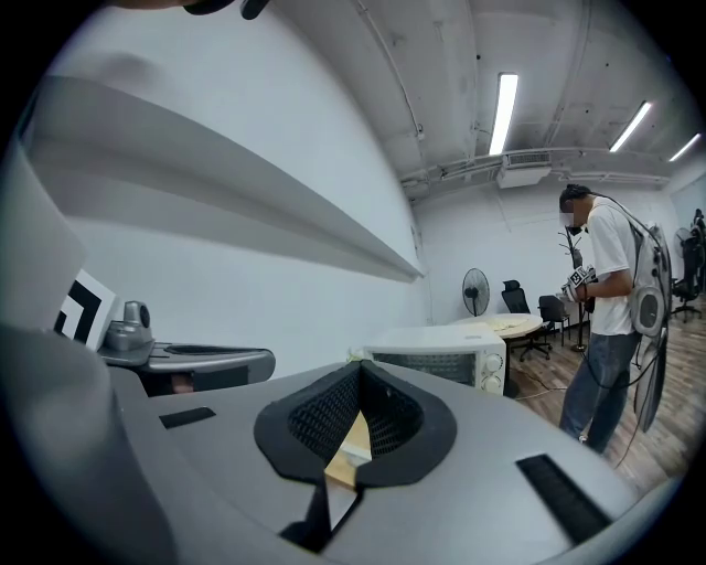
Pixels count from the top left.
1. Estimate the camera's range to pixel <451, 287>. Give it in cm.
287.7
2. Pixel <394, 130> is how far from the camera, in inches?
64.5
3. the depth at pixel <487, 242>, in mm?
2602
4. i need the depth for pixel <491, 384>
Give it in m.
0.331
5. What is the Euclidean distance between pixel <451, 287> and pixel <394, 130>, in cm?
267.8
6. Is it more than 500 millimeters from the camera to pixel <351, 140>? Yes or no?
Yes.
